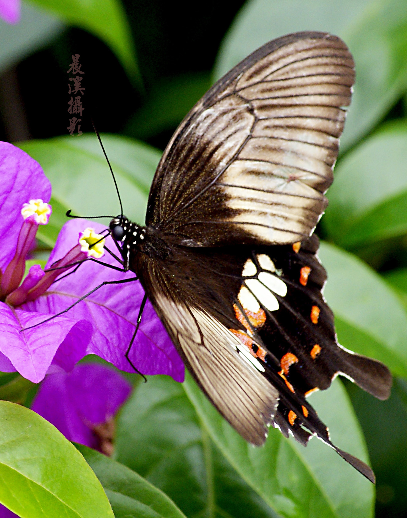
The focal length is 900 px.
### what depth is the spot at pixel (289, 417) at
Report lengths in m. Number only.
0.144

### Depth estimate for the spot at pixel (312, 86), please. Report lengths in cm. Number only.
15.3

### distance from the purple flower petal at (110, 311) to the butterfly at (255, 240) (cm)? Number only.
3.3

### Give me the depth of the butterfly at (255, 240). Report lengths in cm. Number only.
16.4

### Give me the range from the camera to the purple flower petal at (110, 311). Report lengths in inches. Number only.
5.7

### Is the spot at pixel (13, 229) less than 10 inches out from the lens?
Yes.

